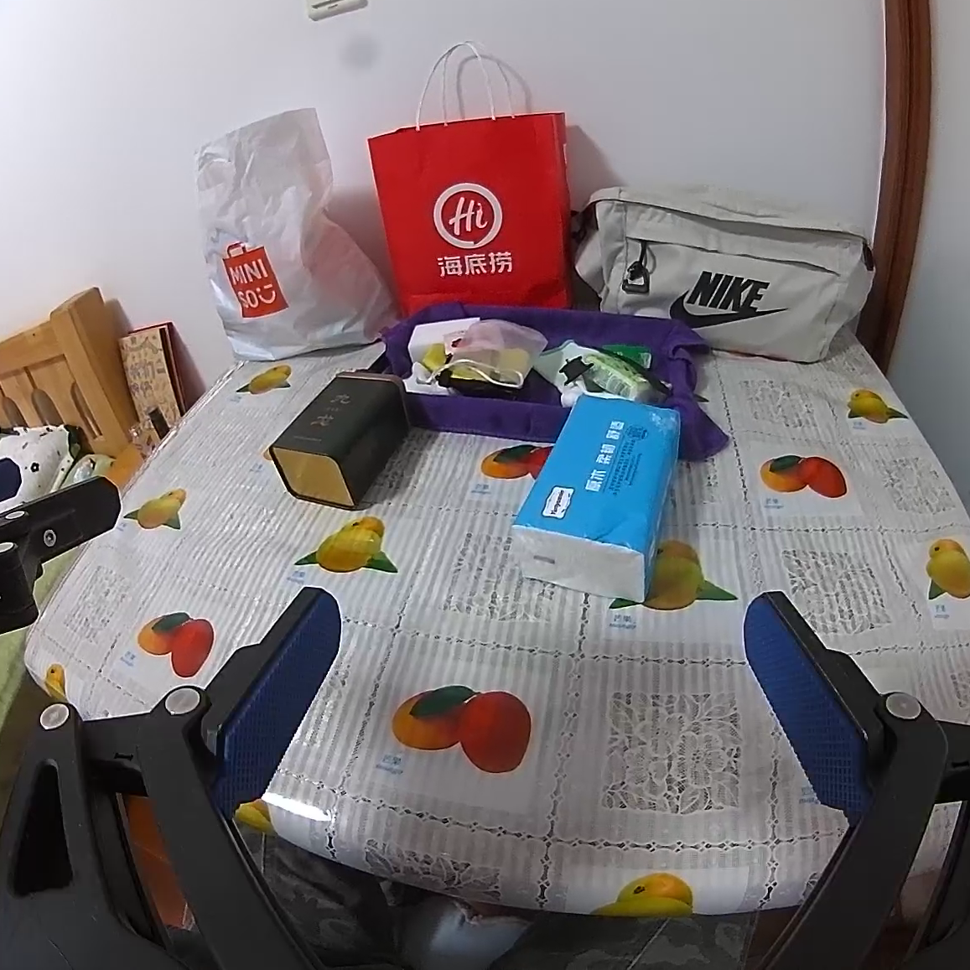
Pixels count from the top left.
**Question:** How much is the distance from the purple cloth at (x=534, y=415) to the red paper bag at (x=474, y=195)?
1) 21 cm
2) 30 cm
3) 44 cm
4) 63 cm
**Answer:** 2) 30 cm

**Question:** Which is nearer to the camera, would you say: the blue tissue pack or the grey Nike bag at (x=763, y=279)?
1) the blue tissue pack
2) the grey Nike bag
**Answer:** 1) the blue tissue pack

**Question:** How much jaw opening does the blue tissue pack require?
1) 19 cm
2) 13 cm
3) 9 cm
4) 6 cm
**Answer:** 3) 9 cm

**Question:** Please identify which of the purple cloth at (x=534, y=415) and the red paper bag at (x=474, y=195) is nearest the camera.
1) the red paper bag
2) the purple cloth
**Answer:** 2) the purple cloth

